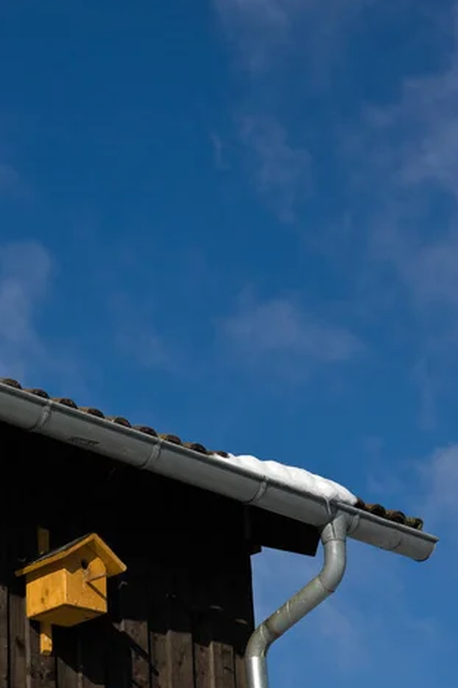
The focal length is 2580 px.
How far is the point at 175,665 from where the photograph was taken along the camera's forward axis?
13235 mm

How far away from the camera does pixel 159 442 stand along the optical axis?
12633 millimetres

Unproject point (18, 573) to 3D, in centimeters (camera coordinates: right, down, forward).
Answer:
(-98, 107, 1209)

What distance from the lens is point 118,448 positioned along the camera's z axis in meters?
12.4

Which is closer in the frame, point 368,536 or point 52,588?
point 52,588

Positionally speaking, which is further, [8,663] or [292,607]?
[292,607]

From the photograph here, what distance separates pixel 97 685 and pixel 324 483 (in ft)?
7.48

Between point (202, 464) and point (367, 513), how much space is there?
1665 mm

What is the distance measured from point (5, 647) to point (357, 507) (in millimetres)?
3223

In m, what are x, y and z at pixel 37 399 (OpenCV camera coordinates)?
(-0.87, 0.26, 11.81)

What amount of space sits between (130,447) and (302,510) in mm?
1667

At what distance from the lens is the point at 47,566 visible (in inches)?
473

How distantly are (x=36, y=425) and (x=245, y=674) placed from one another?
261cm

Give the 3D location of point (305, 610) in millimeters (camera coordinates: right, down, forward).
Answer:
(407, 1418, 13763)

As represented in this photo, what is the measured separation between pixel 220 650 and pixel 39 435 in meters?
1.75

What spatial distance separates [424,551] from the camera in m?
15.0

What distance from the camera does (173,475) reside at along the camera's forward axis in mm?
12883

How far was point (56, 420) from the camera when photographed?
12.0m

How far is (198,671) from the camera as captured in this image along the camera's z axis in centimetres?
1344

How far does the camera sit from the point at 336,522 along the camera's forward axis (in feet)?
46.2
